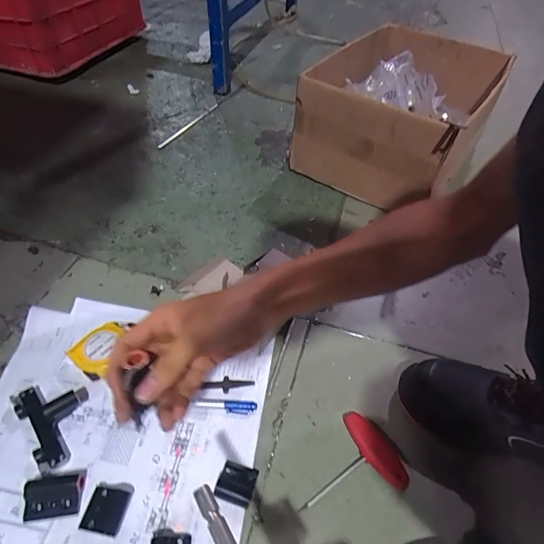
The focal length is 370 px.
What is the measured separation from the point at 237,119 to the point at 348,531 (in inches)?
33.00

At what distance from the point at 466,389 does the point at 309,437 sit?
7.67 inches

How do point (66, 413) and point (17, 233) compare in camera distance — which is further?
point (17, 233)

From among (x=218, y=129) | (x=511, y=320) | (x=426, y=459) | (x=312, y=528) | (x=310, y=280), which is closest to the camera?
(x=310, y=280)

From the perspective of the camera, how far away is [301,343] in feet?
1.72

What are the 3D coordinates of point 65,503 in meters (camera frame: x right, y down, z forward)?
(-0.215, 0.240, 0.380)

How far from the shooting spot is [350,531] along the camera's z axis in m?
0.38

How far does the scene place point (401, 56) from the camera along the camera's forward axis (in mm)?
769

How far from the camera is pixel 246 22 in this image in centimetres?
110.4

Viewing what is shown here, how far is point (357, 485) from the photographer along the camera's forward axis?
410mm

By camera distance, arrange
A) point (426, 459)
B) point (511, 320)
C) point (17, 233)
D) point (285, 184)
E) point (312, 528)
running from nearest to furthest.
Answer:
point (312, 528) < point (426, 459) < point (511, 320) < point (17, 233) < point (285, 184)

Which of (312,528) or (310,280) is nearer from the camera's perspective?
(310,280)

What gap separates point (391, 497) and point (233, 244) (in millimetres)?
434

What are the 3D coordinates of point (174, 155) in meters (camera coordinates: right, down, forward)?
(-0.216, -0.258, 0.809)

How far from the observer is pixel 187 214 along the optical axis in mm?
686

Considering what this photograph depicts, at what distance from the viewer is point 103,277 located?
58.1cm

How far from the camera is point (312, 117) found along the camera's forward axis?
0.68 m

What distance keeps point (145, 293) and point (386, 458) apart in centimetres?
40.0

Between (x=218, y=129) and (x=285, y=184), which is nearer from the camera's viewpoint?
(x=285, y=184)

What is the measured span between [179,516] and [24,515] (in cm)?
15.4

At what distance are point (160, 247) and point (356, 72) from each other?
619 mm

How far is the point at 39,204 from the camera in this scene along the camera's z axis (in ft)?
2.21

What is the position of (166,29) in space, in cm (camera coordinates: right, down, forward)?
(-32.7, -75.3, 113.6)
